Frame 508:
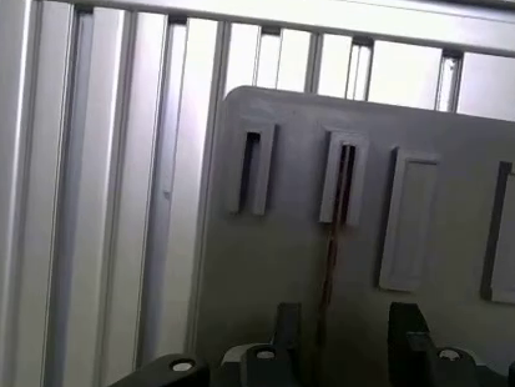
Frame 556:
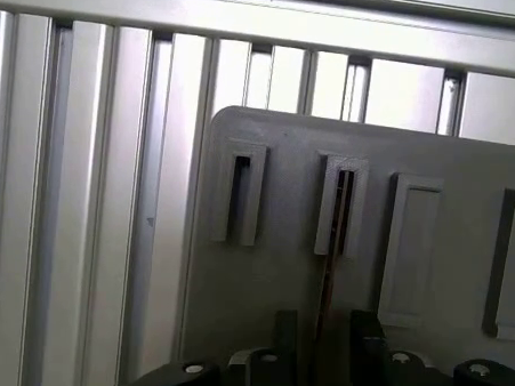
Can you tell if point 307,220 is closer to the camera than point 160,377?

Nope.

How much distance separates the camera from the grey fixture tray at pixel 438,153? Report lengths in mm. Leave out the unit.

171

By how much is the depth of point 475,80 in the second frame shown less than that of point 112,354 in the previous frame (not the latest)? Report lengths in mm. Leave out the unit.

48

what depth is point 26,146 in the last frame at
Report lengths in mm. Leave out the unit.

189

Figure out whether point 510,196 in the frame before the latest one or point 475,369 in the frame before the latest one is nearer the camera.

point 475,369 in the frame before the latest one

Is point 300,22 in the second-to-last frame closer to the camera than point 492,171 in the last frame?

Nope.

